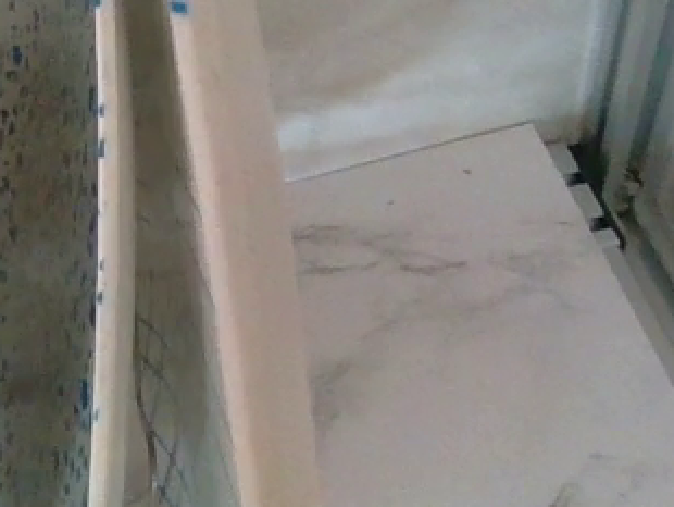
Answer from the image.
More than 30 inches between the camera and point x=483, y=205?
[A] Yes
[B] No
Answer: B
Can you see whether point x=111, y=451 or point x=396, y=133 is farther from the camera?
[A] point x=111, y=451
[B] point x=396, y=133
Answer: B
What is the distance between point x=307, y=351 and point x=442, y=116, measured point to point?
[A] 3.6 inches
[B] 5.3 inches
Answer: B
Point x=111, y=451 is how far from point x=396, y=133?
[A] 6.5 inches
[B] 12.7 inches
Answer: B
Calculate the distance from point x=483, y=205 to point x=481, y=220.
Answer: 0.4 inches
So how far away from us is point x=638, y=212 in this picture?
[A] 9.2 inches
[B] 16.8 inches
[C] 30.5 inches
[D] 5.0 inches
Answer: B
